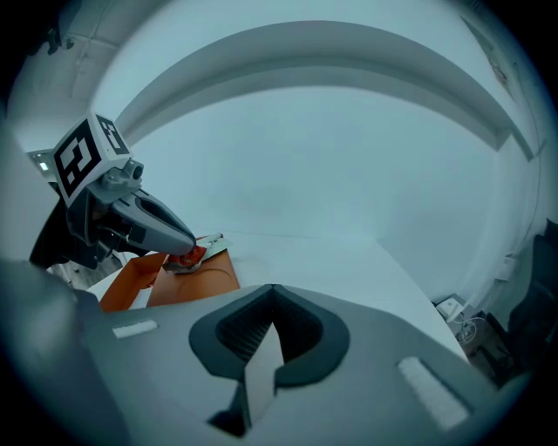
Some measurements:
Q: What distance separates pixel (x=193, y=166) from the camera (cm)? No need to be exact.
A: roughly 51 centimeters
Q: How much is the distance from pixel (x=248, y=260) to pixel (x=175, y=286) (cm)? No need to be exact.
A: roughly 21 centimeters
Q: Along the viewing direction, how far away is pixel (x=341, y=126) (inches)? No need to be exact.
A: roughly 14 inches
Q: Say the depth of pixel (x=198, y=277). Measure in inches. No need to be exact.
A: roughly 7 inches
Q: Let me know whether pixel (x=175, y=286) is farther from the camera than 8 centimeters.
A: yep
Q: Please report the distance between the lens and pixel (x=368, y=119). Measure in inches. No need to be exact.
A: roughly 13 inches
